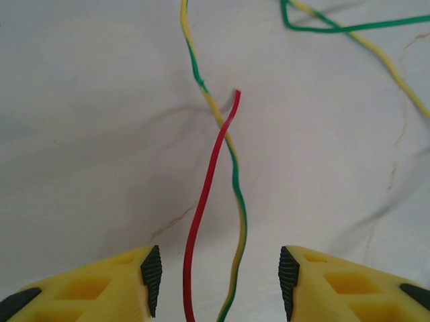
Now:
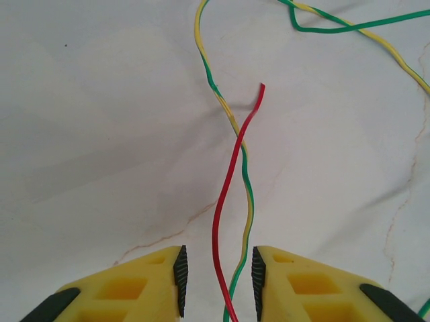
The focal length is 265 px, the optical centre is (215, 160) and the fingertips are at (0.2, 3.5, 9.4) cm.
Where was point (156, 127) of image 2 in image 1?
[123, 123]
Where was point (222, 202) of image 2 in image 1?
[201, 210]
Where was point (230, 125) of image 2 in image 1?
[213, 119]
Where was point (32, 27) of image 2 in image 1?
out of view
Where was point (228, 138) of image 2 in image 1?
[207, 136]
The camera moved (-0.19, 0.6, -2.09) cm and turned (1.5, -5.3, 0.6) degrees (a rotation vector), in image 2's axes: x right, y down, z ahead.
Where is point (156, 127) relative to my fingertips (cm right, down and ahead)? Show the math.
In image 1: (123, 123)
Lens distortion: small
Without the rotation = (123, 123) rotated by (-1.5, 5.3, -0.6) degrees = (150, 132)
Parallax in x = 150 - 156 = -6 px, too small to triangulate
Estimated depth ≈ 15.0 cm
Right of the camera = (x - centre x) · depth / focal length = (156 - 215) · 15.0 / 265 = -3.3 cm
Down from the camera = (y - centre y) · depth / focal length = (127 - 160) · 15.0 / 265 = -1.9 cm
Offset = (right, down, depth) - fingertips = (-3.3, -1.9, 15.0) - (0.2, 3.5, 9.4) = (-3.5, -5.4, 5.6) cm
Between the fingers? no
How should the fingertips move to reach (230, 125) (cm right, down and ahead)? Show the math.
In image 1: (213, 119)
Lens distortion: small
Without the rotation = (213, 119) rotated by (-1.5, 5.3, -0.6) degrees = (237, 126)
Parallax in x = 237 - 230 = 7 px, too small to triangulate
Estimated depth ≈ 15.6 cm
Right of the camera = (x - centre x) · depth / focal length = (230 - 215) · 15.6 / 265 = 0.9 cm
Down from the camera = (y - centre y) · depth / focal length = (125 - 160) · 15.6 / 265 = -2.1 cm
Offset = (right, down, depth) - fingertips = (0.9, -2.1, 15.6) - (0.2, 3.5, 9.4) = (0.7, -5.6, 6.2) cm
Between the fingers? no
